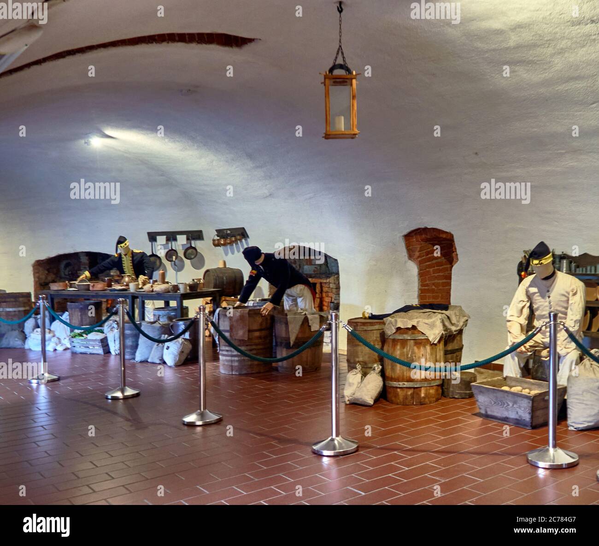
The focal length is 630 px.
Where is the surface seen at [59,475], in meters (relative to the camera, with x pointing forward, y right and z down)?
(4.30, -1.64, 1.38)

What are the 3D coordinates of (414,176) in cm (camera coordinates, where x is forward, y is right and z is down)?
(757, 138, -116)

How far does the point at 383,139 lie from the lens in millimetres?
7250

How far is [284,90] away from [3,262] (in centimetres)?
872

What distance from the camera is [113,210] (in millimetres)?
12539

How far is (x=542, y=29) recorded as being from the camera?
16.4 ft

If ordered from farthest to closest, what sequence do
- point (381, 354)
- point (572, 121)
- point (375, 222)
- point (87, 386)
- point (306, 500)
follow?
point (375, 222) > point (87, 386) > point (572, 121) > point (381, 354) > point (306, 500)

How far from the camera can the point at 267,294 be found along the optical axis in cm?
1120

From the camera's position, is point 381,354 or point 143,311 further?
point 143,311

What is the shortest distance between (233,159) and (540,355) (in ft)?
17.7

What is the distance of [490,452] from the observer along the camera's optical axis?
4668 mm

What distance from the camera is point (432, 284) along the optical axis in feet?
27.0

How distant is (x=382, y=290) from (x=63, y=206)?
23.5ft

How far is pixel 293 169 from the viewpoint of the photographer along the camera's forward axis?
8.88m

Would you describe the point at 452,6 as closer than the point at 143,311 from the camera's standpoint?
Yes

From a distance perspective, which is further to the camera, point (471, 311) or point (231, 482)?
point (471, 311)

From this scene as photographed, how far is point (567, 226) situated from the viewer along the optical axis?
21.6 feet

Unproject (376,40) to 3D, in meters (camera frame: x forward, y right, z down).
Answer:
(5.71, 0.70, -2.10)

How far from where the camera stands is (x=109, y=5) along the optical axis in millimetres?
4957

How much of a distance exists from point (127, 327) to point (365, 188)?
12.4 feet

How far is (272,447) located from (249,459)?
1.14 ft

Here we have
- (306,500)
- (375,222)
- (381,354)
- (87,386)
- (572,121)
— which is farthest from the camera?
(375,222)

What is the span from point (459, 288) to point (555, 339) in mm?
3489
